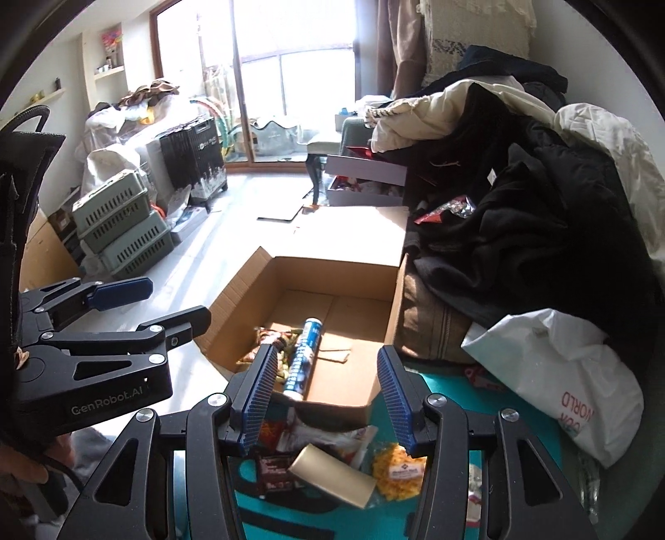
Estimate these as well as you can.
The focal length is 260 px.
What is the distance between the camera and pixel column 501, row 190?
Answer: 29.1 cm
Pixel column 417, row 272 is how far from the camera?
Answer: 41.6 cm
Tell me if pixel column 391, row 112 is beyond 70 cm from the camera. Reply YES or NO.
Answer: NO
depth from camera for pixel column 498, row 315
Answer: 31.6 cm
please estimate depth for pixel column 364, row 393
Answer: 34.1 cm
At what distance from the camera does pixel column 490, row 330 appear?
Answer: 25.8 cm
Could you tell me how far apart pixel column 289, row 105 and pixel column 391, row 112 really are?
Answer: 253.2 cm
